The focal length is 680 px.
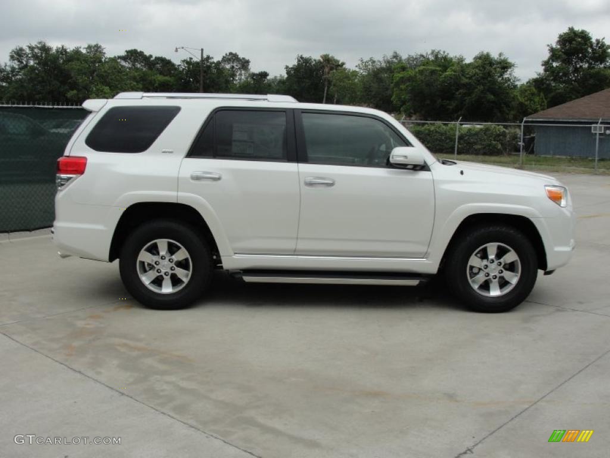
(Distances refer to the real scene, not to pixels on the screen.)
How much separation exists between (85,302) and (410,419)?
3.69m

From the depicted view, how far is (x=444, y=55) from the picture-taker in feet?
209

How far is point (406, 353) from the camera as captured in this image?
17.0ft

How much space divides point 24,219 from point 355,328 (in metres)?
6.15

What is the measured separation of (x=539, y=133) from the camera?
37.0m

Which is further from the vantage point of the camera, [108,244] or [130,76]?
[130,76]

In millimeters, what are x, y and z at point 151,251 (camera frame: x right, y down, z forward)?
(-1397, 204, 6184)

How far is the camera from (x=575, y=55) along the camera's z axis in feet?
169

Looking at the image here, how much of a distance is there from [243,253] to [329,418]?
243cm

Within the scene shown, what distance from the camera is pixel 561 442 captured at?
376 centimetres

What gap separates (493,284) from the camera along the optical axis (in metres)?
6.25

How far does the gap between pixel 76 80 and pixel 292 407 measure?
50724mm

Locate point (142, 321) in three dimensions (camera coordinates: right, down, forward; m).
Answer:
(-1.42, 0.80, 5.90)

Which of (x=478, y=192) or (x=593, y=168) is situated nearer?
(x=478, y=192)

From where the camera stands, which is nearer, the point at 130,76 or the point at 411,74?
the point at 411,74

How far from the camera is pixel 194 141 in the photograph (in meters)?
6.16

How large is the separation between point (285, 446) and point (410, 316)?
2.74 m

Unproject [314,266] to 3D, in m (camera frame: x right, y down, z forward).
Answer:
(0.09, 0.34, 6.14)

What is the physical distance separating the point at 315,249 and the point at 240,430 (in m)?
2.51

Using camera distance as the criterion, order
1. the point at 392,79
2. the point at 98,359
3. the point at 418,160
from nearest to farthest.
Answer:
1. the point at 98,359
2. the point at 418,160
3. the point at 392,79

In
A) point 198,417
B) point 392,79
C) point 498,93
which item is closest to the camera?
point 198,417

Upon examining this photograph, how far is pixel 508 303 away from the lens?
6.23 meters

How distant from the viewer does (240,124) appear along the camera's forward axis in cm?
625
